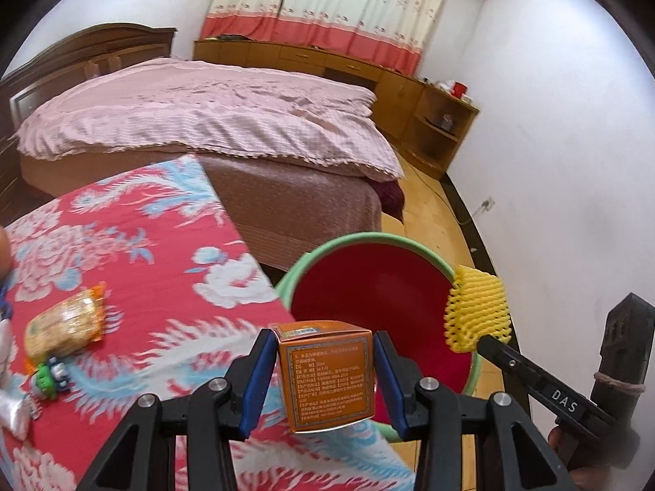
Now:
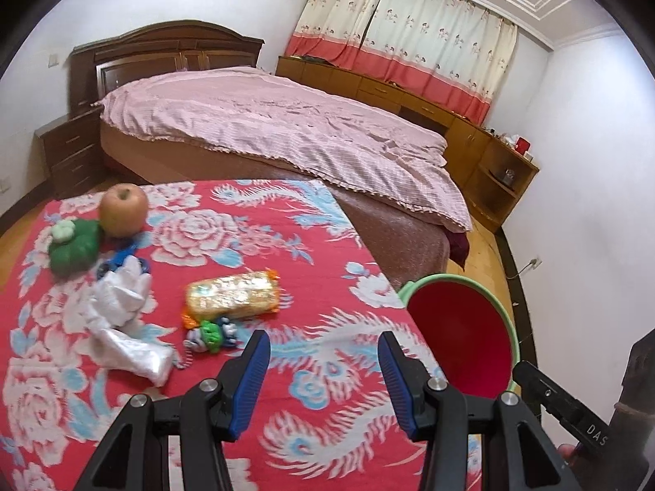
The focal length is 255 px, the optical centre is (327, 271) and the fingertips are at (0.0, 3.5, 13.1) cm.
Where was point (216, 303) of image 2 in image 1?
[43, 341]
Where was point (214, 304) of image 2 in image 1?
[41, 343]
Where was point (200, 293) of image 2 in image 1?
[31, 334]
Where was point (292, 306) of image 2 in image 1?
[121, 328]
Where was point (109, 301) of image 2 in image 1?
out of view
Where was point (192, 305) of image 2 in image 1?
[27, 348]
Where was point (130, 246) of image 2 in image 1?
[2, 290]
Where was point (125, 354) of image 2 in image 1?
out of view
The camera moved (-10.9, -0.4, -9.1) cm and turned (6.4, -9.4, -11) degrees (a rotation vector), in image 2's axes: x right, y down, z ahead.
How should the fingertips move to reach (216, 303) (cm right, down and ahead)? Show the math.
In image 1: (43, 341)
Lens distortion: too large to triangulate
Depth ≈ 21.4 cm
Right of the camera ≈ -10.0 cm
Down from the camera ≈ 2.9 cm
From the fingertips = (right, down, depth) − fingertips = (-10.0, 2.9, 21.4) − (0.0, 3.5, 13.1) = (-10.0, -0.6, 8.3) cm
Would closing now pinch that exact spot? no
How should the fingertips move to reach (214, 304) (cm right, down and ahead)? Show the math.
In image 1: (41, 343)
Lens distortion: too large to triangulate
Depth ≈ 21.2 cm
Right of the camera ≈ -10.2 cm
Down from the camera ≈ 3.0 cm
From the fingertips = (right, down, depth) − fingertips = (-10.2, 3.0, 21.2) − (0.0, 3.5, 13.1) = (-10.2, -0.5, 8.1) cm
Would closing now pinch that exact spot? no
